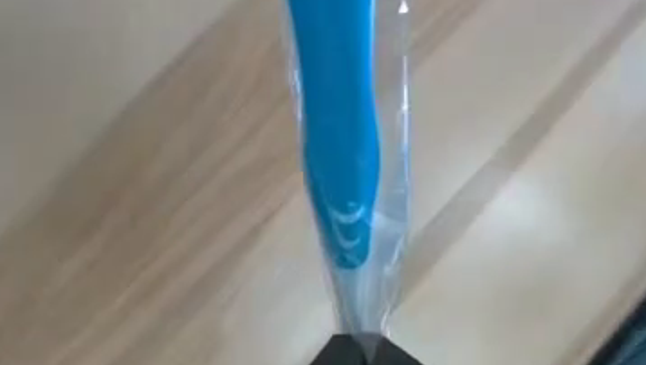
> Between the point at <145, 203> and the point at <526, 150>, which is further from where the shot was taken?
the point at <526, 150>
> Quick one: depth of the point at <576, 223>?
0.227 m
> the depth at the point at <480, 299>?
0.209 m
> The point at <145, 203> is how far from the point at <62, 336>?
0.036 m
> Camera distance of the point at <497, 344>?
0.224 m
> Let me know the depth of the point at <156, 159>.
0.128 m
